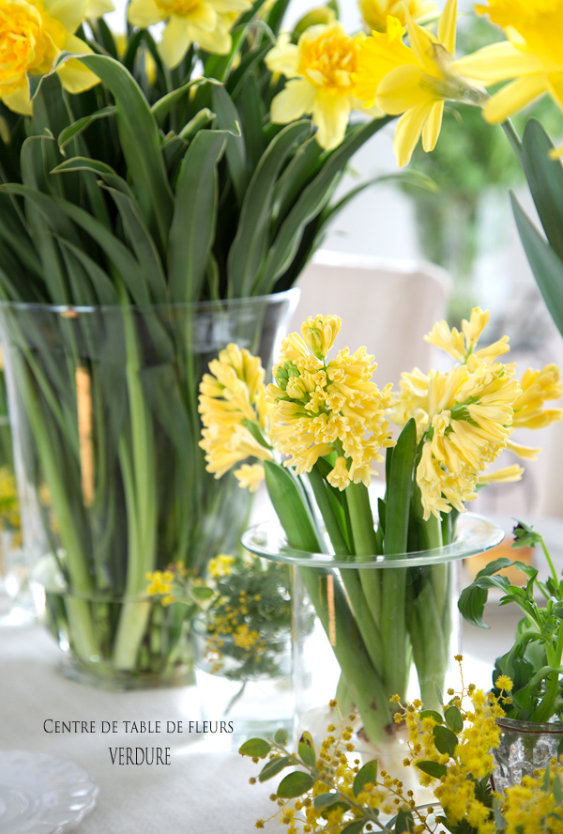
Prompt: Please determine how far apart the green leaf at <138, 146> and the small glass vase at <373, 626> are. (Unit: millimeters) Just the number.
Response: 338

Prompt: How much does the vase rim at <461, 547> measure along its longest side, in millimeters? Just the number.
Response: 142

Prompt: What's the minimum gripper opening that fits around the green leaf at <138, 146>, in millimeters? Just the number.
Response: 24

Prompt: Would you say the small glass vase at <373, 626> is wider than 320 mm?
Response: no

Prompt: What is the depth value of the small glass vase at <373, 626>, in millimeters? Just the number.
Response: 662

